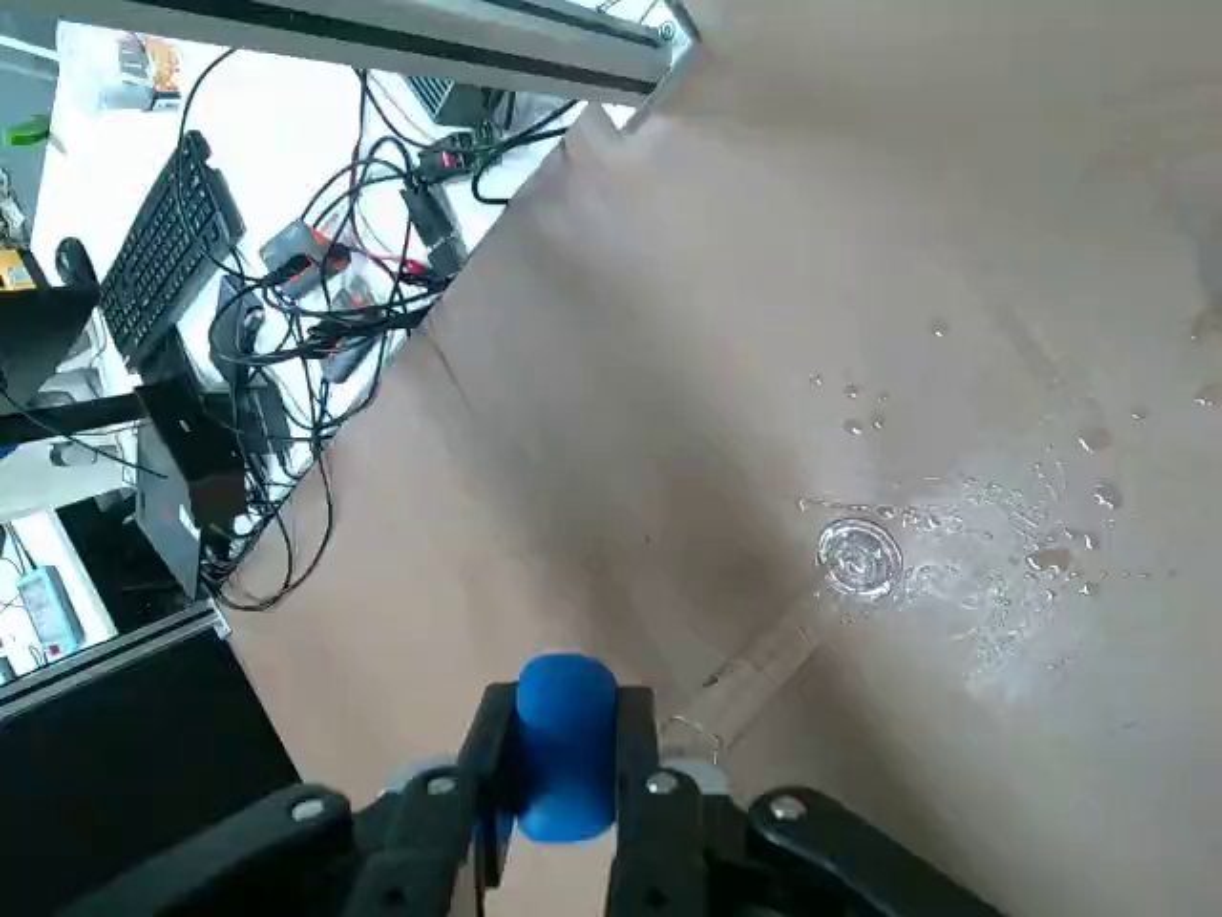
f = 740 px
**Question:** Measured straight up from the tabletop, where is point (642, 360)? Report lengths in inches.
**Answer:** 0.0 in

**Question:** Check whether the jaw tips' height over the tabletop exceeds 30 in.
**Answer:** no

